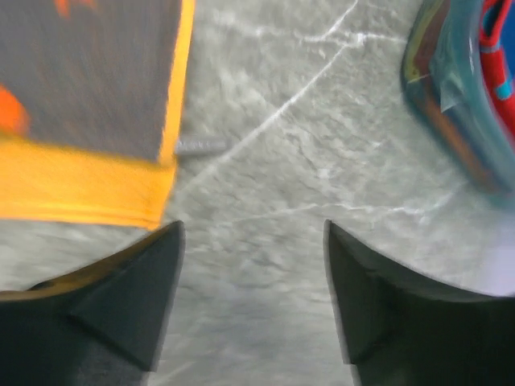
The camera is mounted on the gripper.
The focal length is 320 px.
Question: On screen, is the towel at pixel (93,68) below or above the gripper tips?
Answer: Above

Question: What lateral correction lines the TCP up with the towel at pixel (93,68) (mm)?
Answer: Left: 86 millimeters

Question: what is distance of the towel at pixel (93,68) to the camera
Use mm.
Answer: 167 millimeters

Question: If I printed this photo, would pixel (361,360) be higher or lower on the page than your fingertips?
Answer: Lower

